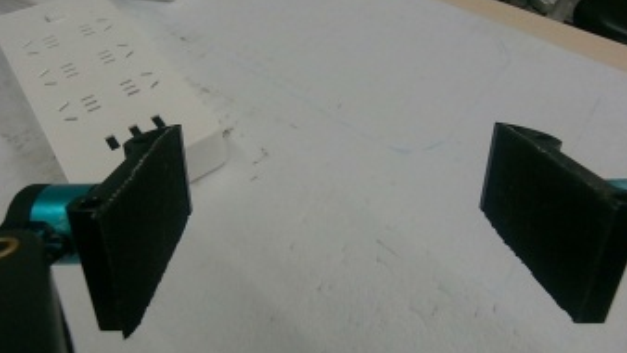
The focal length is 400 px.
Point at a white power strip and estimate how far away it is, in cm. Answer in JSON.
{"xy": [106, 91], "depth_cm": 25.3}
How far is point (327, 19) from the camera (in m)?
0.37
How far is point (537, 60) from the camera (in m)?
0.33
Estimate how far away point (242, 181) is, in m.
0.25
